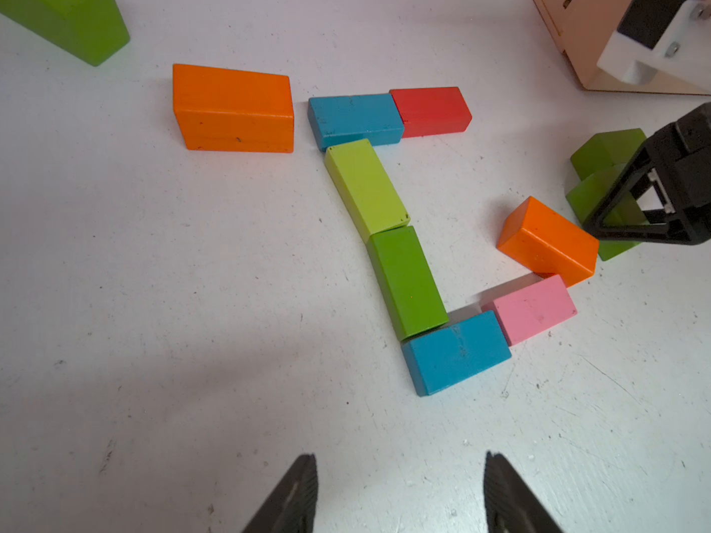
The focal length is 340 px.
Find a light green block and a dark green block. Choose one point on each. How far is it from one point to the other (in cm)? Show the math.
Light green block: pixel (365, 189), depth ~ 20.7 cm
Dark green block: pixel (407, 282), depth ~ 19.5 cm
Offset in the image plane ~ 5.9 cm
Depth offset = 20.7 - 19.5 = 1.2 cm
Total distance = sqrt(offset in the image plane**2 + depth offset**2) = sqrt(5.9**2 + 1.2**2) = 6.0 cm
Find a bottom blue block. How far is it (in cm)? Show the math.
Location: (457, 352)
Edges: (410, 371), (503, 333)
Apparent span = sqrt((503 - 410)**2 + (371 - 333)**2) = 100 px
Real span ~ 6.1 cm
Depth = focal length * real span / apparent span = 340 * 6.1 / 100 = 20.7 cm
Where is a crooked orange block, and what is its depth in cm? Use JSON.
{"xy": [547, 239], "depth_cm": 22.1}
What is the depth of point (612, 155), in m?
0.27
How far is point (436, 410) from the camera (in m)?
0.19
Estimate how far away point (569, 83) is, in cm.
33.9
